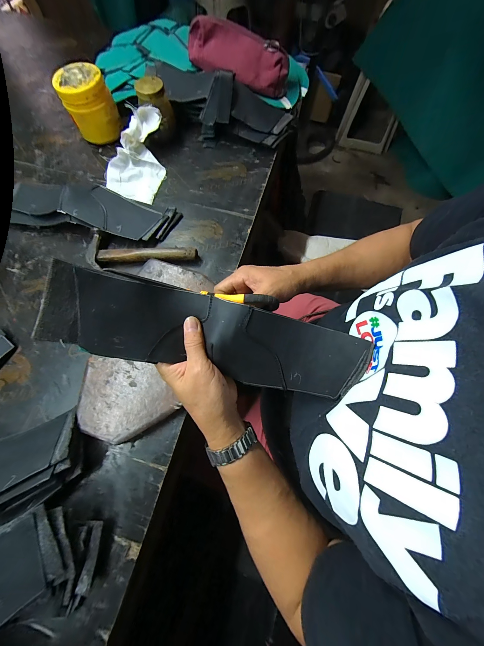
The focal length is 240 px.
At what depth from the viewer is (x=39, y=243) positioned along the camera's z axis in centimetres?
44.4

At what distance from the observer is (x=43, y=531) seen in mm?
248

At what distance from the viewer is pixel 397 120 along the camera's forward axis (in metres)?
1.410

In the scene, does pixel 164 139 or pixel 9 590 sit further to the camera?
pixel 164 139

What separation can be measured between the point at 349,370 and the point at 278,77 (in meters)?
0.677

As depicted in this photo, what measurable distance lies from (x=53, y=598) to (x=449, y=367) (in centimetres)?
43.6

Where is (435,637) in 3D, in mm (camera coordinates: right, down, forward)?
(102, 165, 125)

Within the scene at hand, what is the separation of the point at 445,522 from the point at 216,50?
33.04 inches

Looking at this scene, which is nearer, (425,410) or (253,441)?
(425,410)

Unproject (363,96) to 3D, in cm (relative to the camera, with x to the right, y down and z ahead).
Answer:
(71.3, -132.1, 139.2)

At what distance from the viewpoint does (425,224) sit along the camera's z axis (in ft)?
1.014

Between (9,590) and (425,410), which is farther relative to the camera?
(9,590)

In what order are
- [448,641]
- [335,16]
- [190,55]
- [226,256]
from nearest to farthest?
1. [448,641]
2. [226,256]
3. [190,55]
4. [335,16]

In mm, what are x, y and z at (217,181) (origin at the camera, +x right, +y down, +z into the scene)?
(-51, -296, 498)

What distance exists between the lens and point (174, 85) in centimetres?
50.9

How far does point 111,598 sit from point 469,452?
1.291 feet

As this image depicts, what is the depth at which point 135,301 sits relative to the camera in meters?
0.241

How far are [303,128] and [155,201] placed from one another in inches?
64.04

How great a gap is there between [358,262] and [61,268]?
1.130 ft

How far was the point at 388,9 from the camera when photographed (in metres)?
1.093

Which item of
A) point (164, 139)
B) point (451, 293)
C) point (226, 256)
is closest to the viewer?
point (451, 293)

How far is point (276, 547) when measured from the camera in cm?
23.4

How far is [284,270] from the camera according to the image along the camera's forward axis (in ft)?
0.994
